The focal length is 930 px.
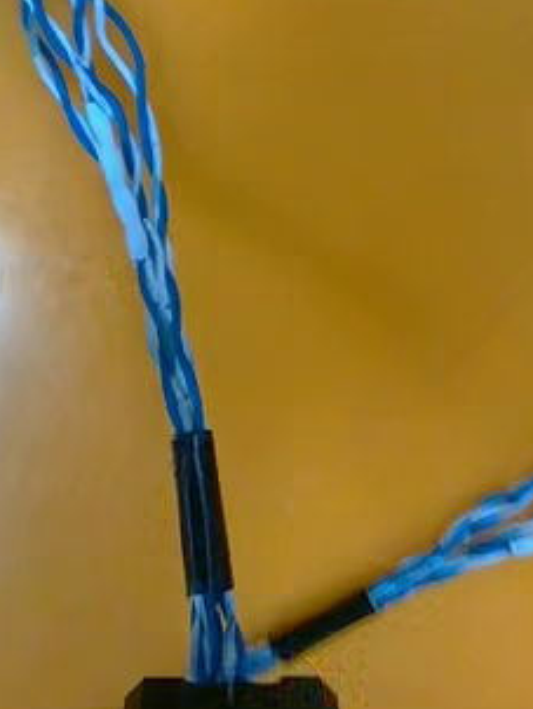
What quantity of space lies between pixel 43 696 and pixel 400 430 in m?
0.08

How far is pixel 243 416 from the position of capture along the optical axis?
0.486 ft

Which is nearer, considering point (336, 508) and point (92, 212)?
point (92, 212)

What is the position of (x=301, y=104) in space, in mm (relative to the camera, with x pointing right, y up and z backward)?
(5, 35, -127)

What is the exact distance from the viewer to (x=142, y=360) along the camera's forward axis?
14.4 cm

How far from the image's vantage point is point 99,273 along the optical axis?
0.454 ft

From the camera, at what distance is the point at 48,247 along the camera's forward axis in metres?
0.14

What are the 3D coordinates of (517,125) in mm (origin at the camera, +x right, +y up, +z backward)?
(35, 32, -129)

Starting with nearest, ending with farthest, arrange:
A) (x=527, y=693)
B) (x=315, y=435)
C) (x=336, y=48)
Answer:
(x=336, y=48) → (x=315, y=435) → (x=527, y=693)

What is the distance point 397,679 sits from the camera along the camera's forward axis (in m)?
0.17

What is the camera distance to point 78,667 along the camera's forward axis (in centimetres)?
17.0

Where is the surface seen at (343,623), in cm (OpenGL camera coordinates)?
(1.3, -4.5, -16.1)

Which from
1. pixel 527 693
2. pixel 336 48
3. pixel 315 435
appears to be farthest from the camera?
pixel 527 693

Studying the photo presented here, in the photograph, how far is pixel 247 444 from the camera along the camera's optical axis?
0.15 meters

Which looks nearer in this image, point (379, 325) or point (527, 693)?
point (379, 325)

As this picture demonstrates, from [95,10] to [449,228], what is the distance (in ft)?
0.19

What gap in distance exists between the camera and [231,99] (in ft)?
0.42

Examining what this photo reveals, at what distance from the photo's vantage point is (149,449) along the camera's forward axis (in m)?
0.15

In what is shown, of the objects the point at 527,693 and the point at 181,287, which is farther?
the point at 527,693

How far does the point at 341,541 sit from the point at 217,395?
0.03 meters
